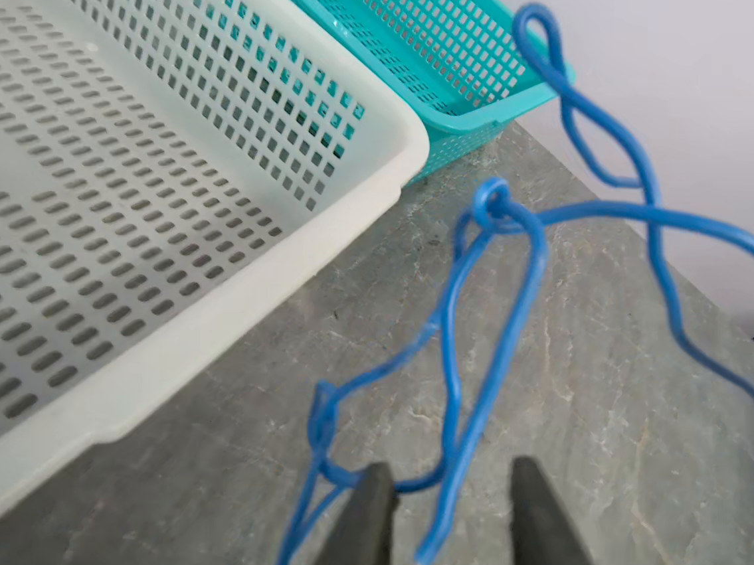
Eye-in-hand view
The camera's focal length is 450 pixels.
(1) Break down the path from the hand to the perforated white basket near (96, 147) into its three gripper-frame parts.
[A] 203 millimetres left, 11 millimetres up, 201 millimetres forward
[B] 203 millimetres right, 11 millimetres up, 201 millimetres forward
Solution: A
